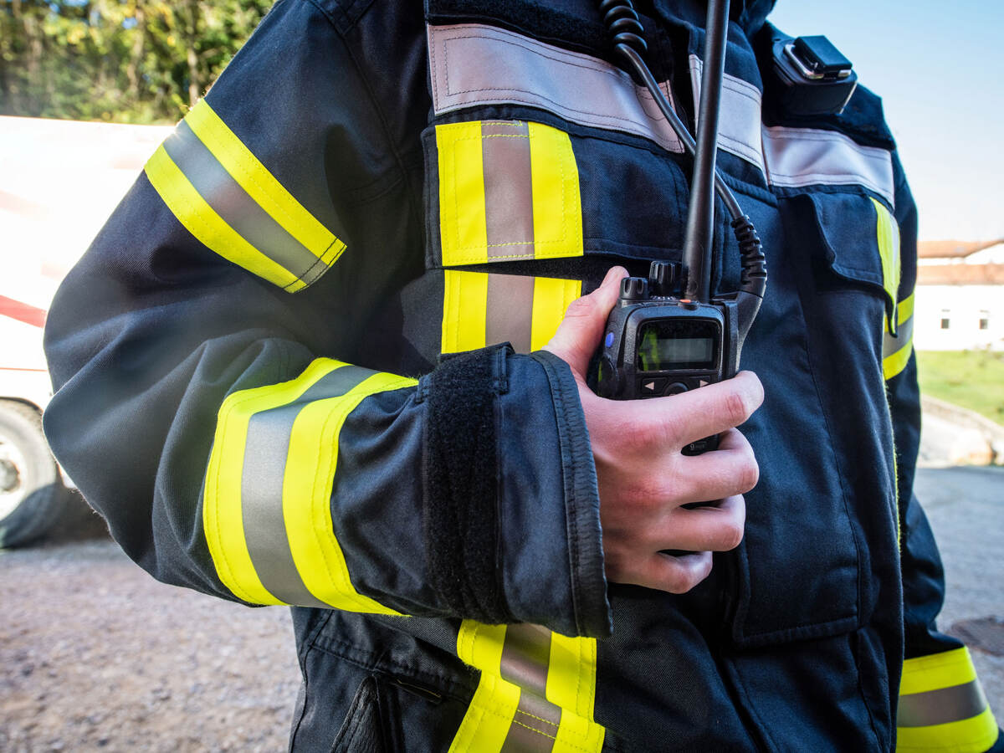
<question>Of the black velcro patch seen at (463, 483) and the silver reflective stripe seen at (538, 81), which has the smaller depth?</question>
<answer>That would be the black velcro patch.</answer>
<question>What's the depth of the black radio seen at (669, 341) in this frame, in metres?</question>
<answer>0.413 m from the camera.</answer>
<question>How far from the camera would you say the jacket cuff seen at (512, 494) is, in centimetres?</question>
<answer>It's 37.0 cm away.</answer>
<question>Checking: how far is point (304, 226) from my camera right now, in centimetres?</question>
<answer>Around 44.3 cm.</answer>
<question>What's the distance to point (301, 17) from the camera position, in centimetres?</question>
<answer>The camera is 44.5 cm from point (301, 17).</answer>
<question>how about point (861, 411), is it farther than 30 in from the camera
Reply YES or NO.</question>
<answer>NO</answer>
